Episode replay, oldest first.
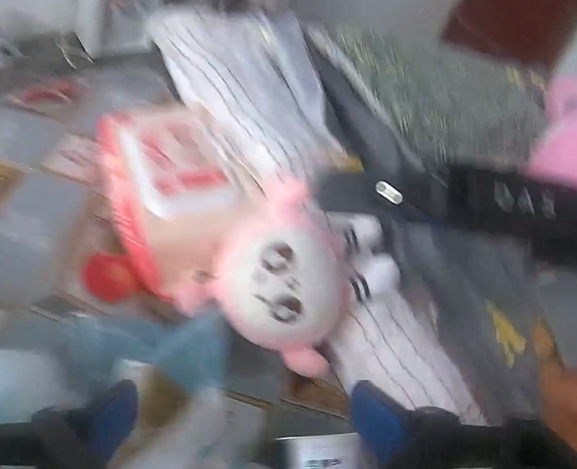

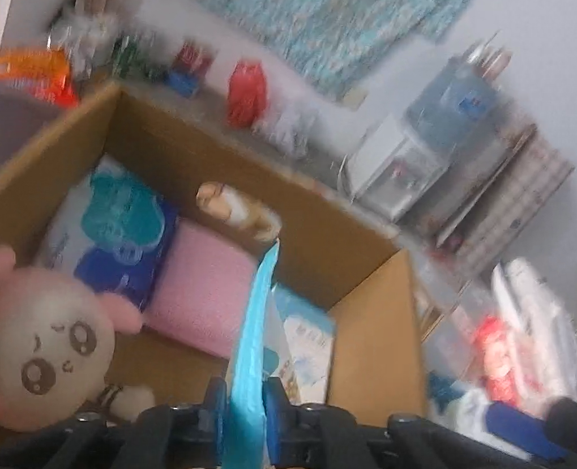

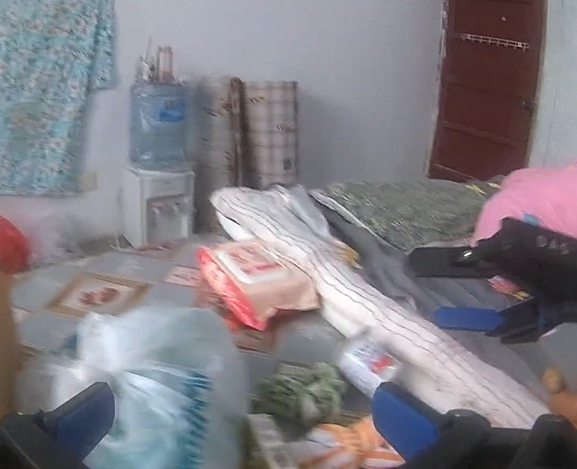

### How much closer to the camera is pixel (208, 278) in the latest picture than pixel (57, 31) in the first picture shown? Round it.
0.76 meters

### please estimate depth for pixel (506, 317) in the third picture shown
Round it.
approximately 0.29 meters

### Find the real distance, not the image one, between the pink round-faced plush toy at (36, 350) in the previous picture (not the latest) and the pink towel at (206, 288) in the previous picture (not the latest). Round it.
approximately 0.16 meters

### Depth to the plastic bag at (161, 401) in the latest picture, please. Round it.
approximately 0.27 meters

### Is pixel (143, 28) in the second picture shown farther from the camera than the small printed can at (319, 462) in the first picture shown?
yes

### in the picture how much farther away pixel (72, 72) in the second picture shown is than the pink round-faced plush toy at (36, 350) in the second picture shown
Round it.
approximately 1.11 meters

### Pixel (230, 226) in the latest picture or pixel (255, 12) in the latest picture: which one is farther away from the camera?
pixel (255, 12) in the latest picture

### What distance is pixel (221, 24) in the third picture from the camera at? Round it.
approximately 1.90 meters

